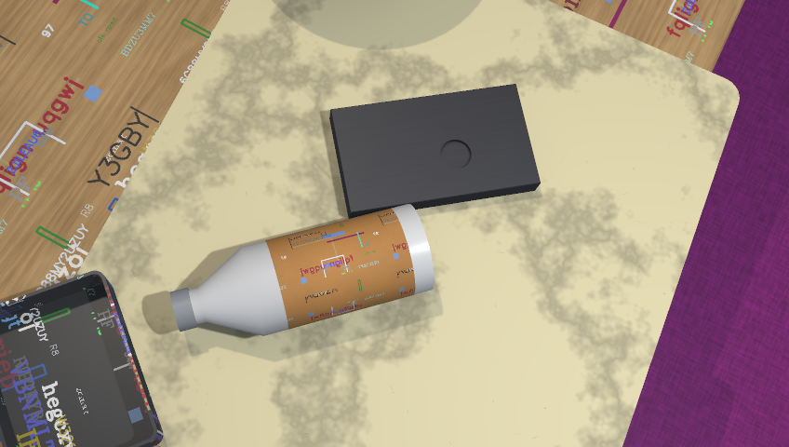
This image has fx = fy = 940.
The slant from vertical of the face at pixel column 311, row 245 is 64°.
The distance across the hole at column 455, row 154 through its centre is 1.0 in.
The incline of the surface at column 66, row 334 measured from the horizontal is 0°.
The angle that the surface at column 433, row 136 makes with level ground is 0°.
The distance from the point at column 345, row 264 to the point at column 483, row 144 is 6.6 in.
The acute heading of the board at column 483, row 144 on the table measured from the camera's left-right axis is 11°.
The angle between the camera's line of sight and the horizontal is 72°.
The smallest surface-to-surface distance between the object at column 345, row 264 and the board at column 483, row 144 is 0.3 in.
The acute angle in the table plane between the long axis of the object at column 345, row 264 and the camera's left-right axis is 17°.
